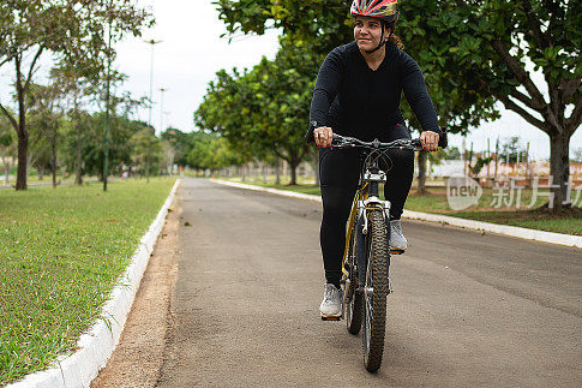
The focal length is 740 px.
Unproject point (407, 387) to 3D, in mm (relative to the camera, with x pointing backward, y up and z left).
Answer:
(-3896, -1004, -601)

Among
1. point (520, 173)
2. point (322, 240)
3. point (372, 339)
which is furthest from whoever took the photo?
point (520, 173)

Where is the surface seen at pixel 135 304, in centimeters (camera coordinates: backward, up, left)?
(-634, -96, 136)

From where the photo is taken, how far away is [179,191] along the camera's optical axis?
43547 millimetres

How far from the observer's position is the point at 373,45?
4515 millimetres

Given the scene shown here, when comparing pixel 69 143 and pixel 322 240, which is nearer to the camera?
pixel 322 240

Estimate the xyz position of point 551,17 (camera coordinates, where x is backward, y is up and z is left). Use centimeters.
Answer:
(-1564, 363, -534)

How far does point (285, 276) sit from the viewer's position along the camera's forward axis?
7.84 metres

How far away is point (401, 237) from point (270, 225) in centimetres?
1103

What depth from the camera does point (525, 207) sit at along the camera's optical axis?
20.5 metres

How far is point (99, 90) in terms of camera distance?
1440 inches

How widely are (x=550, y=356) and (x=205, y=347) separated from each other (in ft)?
6.98

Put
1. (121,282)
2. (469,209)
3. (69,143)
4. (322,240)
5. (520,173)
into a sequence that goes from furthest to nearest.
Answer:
1. (69,143)
2. (520,173)
3. (469,209)
4. (121,282)
5. (322,240)

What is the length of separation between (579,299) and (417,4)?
30.9 ft

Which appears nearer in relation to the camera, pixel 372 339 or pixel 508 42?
pixel 372 339

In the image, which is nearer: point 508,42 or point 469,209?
point 508,42

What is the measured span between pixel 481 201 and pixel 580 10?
409 inches

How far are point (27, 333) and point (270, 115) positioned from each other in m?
29.5

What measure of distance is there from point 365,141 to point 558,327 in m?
2.03

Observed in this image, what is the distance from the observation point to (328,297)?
16.6 feet

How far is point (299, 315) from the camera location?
18.9 ft

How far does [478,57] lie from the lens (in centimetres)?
1415

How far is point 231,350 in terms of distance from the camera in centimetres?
467
